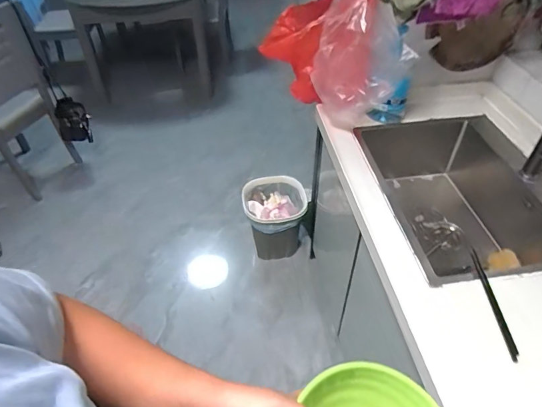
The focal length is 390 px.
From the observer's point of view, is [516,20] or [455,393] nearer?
[455,393]

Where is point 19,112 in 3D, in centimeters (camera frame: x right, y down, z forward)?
(-152.9, -55.1, 242.4)

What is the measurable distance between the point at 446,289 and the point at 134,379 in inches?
24.73

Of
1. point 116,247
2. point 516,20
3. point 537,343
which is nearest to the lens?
point 537,343

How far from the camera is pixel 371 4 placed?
101.2 centimetres

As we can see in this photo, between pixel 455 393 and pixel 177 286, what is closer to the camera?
pixel 455 393

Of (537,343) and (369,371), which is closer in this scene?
(369,371)

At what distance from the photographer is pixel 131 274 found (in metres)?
1.882

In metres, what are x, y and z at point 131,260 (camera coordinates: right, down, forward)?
(-0.700, 0.288, 1.974)

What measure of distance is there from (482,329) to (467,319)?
1.18 inches

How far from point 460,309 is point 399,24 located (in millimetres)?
717

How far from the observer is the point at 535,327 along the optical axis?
716 millimetres

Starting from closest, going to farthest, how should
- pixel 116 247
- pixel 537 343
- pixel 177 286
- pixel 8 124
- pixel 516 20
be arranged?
1. pixel 537 343
2. pixel 516 20
3. pixel 177 286
4. pixel 116 247
5. pixel 8 124

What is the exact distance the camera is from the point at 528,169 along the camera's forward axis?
3.348 ft

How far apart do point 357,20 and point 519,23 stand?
0.470 meters

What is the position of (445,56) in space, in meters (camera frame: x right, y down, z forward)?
(0.509, -0.429, 1.159)

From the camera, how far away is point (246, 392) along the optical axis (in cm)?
40.5

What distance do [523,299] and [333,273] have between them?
1022mm

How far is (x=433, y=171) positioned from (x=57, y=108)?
2319mm

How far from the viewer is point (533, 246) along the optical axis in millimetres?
1055

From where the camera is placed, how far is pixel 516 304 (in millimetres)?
751

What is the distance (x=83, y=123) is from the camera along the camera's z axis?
2485mm

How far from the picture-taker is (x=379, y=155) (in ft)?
4.334
